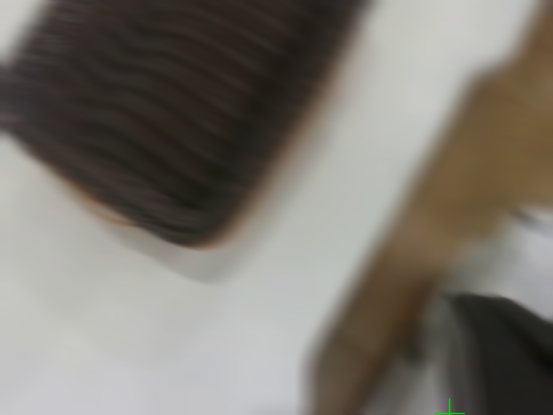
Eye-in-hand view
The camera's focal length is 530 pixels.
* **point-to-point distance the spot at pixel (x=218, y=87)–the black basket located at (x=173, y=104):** 4.5 cm
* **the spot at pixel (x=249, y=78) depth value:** 50.9 cm
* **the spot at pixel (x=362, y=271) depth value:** 47.7 cm
